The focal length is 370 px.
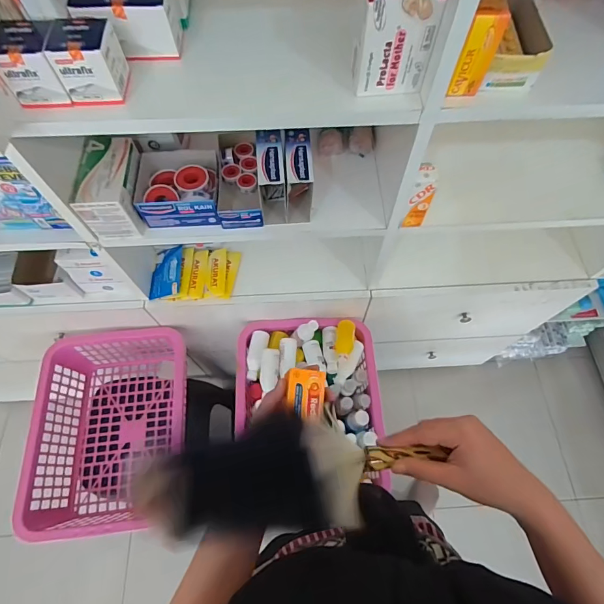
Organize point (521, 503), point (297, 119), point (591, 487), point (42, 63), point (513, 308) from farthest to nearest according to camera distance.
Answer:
point (591, 487), point (513, 308), point (297, 119), point (42, 63), point (521, 503)

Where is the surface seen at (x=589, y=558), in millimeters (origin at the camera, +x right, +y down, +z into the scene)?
(239, 214, 296)

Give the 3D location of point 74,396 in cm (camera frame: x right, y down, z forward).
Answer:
(-54.7, 23.2, 91.5)

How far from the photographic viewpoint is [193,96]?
0.47 meters

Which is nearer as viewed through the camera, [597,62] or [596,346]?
[597,62]

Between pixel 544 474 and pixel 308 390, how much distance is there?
51.73 inches

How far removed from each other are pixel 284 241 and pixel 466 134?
1.386ft

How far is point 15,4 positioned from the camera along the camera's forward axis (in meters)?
0.40

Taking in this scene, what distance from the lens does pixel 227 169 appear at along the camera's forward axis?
0.66 m

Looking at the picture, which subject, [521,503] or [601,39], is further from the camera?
[601,39]

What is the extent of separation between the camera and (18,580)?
128.9cm

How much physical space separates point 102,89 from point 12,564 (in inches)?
63.31

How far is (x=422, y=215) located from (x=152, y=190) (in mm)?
430

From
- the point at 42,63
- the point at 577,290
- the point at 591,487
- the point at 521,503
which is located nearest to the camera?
the point at 521,503

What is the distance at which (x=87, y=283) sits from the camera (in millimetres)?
797

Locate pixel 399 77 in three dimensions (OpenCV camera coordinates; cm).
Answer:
(10.9, -24.8, 41.9)

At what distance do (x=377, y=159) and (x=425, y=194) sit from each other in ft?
0.57

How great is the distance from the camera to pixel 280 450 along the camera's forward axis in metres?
0.37

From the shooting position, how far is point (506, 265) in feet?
2.61

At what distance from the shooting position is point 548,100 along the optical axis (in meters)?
0.57

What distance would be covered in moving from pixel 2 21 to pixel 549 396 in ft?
5.58

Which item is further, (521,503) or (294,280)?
(294,280)

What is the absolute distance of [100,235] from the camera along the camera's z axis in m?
0.61
